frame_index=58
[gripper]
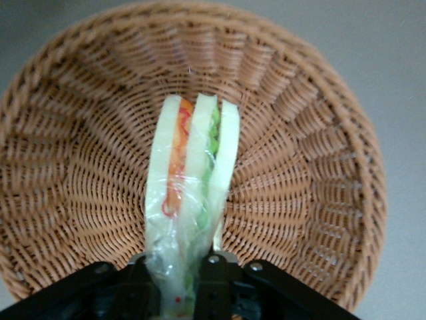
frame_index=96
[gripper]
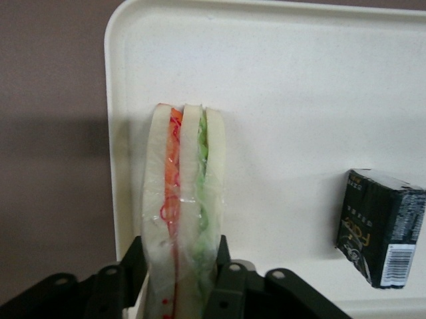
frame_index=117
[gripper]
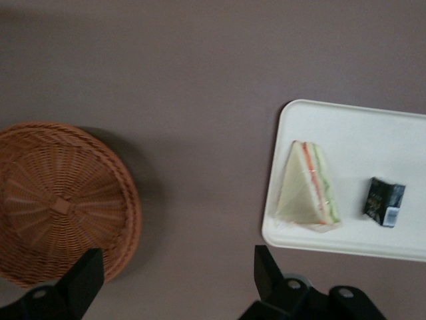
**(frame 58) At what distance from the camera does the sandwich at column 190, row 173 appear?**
0.145 meters.

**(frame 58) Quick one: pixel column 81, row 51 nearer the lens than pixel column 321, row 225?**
Yes.

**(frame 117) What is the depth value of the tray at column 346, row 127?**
0.443 meters.

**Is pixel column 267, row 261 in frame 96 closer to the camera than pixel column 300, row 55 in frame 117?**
Yes.

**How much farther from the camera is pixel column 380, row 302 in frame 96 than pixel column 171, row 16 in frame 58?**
0.082 meters.

